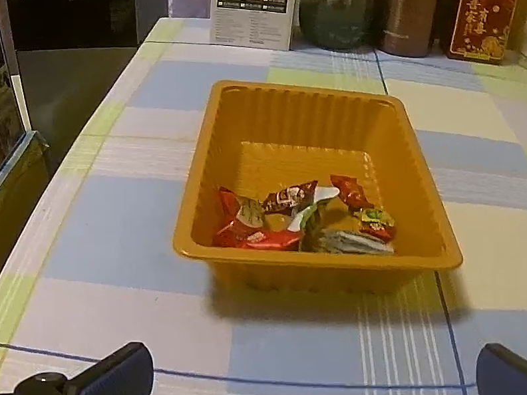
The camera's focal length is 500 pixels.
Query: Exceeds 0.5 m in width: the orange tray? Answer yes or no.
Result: No.
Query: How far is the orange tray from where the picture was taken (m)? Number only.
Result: 0.56
